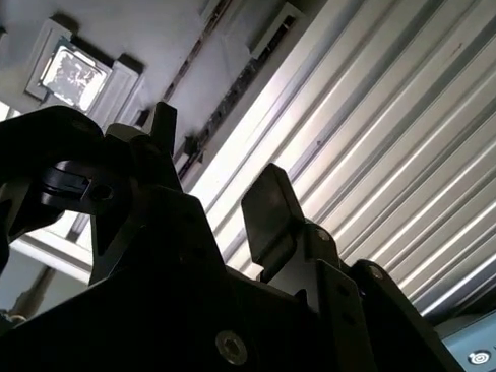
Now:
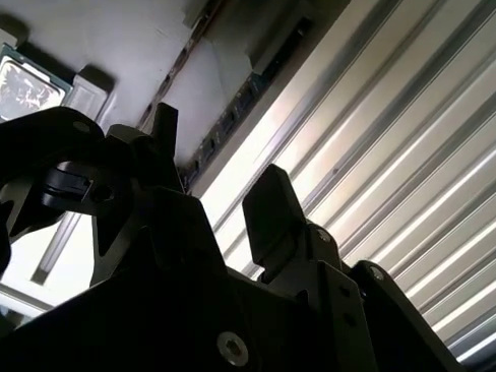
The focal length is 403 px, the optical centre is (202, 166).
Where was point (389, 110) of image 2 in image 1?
[359, 89]
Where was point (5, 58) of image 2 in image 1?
[61, 47]
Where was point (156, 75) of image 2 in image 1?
[176, 61]
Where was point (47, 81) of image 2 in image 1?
[92, 65]
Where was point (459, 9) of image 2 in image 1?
[409, 10]
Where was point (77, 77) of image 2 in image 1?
[116, 62]
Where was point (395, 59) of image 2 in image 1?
[362, 48]
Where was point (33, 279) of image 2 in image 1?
[67, 238]
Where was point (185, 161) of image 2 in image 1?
[197, 131]
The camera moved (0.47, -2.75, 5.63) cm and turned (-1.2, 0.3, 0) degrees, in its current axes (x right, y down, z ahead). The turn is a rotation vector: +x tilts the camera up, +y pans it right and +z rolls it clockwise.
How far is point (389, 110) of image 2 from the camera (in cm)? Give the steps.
In image 1: (359, 89)
Lens distortion: small
Without the rotation = (359, 89) rotated by (1.2, -0.3, 0) degrees = (357, 80)
Disparity in x = 357 - 389 = -32 px
Pixels from centre = 357 - 202 = 155 px
Depth = (focal length * move right - pixels from centre * move ahead) / disparity = (403 * 0.47 - 155 * 5.63) / (-32) = (189.41 - 872.65) / (-32) = -683.24 / (-32) = 21.4 cm
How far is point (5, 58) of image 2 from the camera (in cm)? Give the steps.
In image 1: (61, 47)
Lens distortion: small
Without the rotation = (61, 47) rotated by (1.2, -0.3, 0) degrees = (58, 38)
Disparity in x = 58 - 5 = 53 px
Pixels from centre = 58 - 202 = -144 px
Depth = (focal length * move right - pixels from centre * move ahead) / disparity = (403 * 0.47 - (-144) * 5.63) / 53 = (189.41 - (-810.72)) / 53 = 1000.13 / 53 = 18.9 cm
